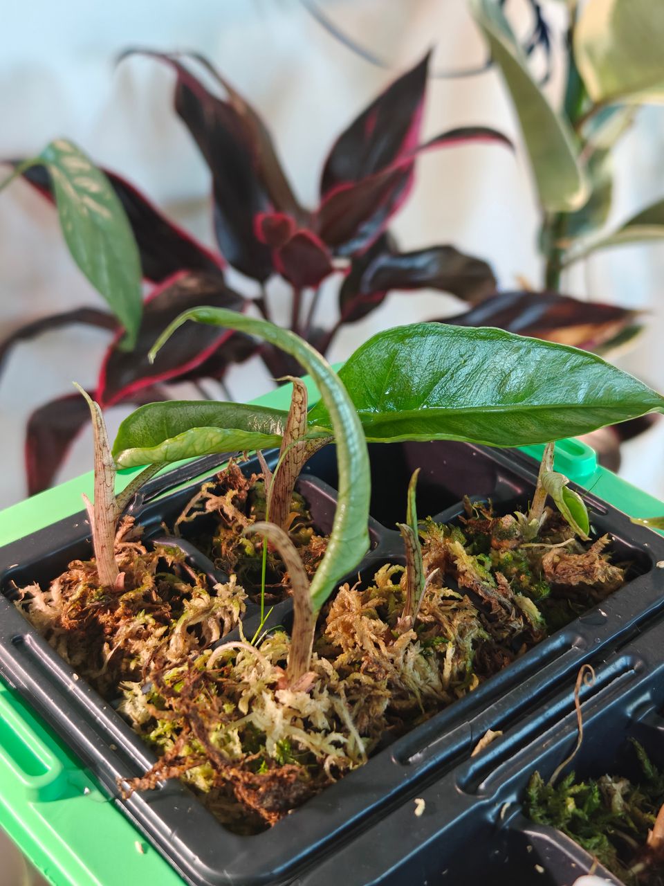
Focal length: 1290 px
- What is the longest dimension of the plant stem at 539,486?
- 22 mm.
